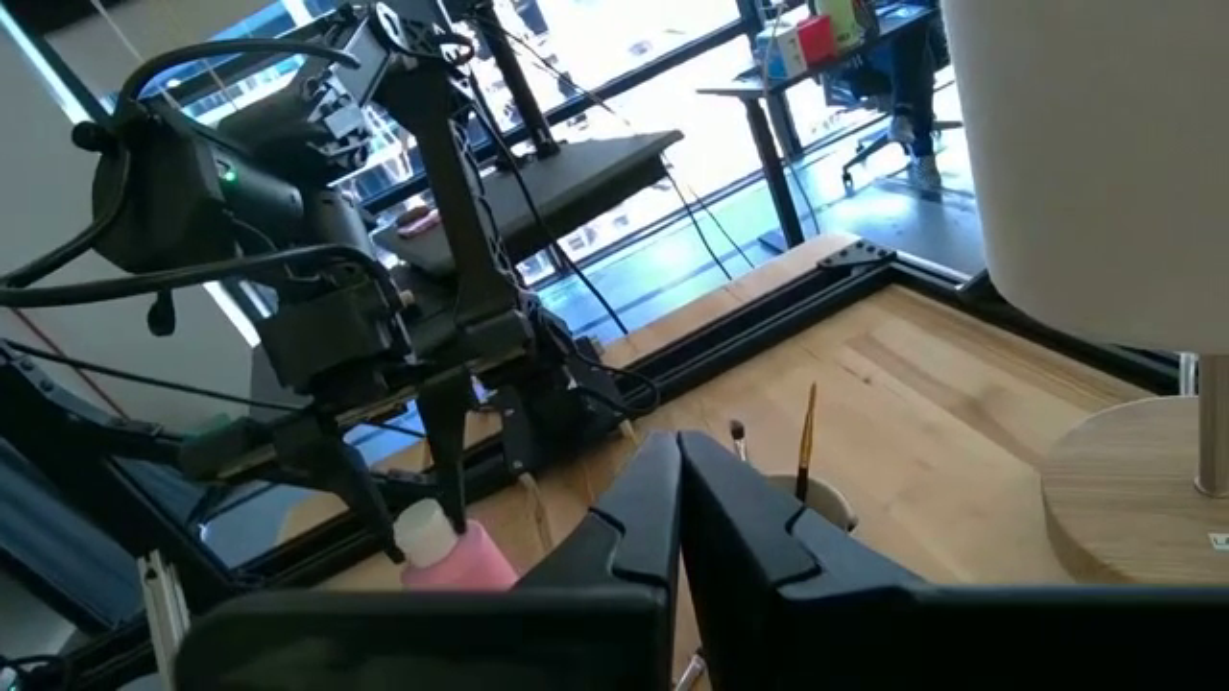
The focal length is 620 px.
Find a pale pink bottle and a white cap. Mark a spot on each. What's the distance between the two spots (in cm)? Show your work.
Pale pink bottle: pixel (457, 563), depth ≈ 31.5 cm
White cap: pixel (425, 534), depth ≈ 30.9 cm
Offset in the image plane ≈ 2.2 cm
Depth offset = 31.5 - 30.9 = 0.6 cm
Straight-line distance = √(offset in the image plane² + depth offset²) = √(2.2² + 0.6²) = 2.3 cm
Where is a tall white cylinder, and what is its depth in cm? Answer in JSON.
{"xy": [1089, 75], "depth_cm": 17.5}
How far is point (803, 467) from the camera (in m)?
0.30
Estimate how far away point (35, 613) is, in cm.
222.7
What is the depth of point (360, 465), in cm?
32.2
